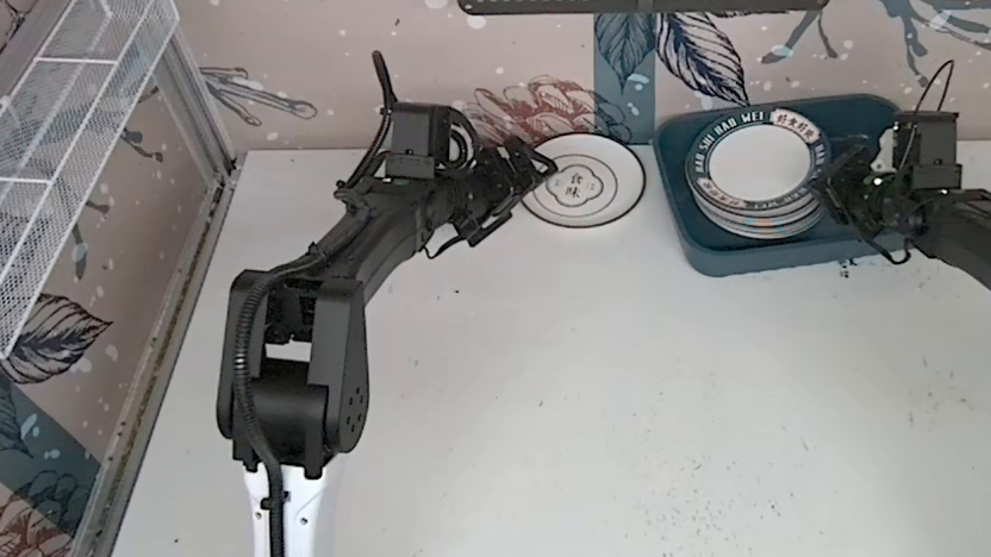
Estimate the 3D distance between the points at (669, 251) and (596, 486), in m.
0.32
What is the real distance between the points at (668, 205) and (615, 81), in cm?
20.6
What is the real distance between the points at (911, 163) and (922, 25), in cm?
34.0
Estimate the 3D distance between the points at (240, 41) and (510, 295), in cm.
48.5
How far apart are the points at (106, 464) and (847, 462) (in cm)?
83.4
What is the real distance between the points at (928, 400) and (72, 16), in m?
1.00
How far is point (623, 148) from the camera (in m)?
1.22
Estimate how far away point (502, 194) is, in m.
0.94
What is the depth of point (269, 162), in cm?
124.2
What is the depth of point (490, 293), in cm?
107.4
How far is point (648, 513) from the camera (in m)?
0.89
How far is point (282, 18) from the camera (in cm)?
109.3
